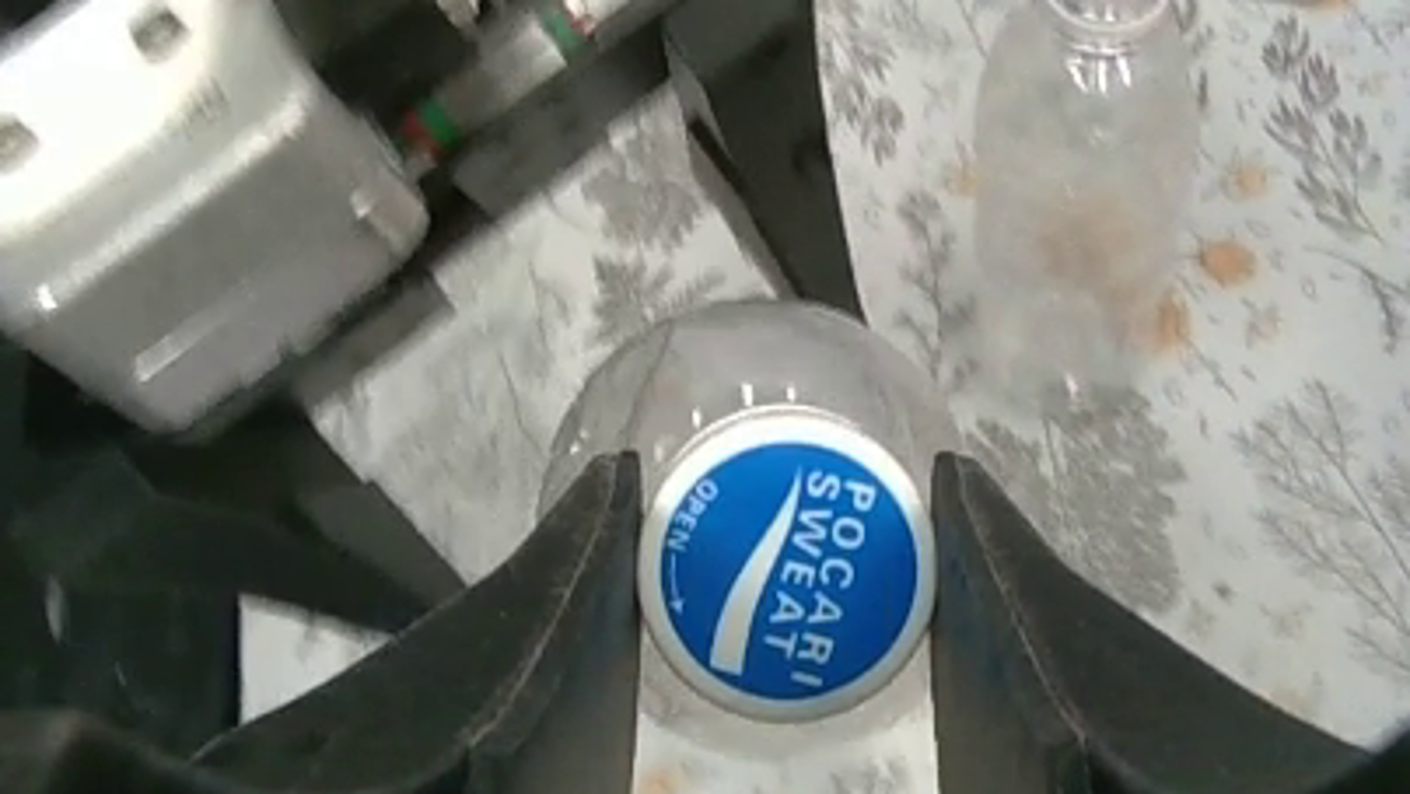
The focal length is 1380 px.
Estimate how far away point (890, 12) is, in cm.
59.6
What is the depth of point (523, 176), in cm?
22.1
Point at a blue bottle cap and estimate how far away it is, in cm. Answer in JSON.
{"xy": [788, 529], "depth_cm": 13.5}
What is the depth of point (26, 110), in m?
0.149
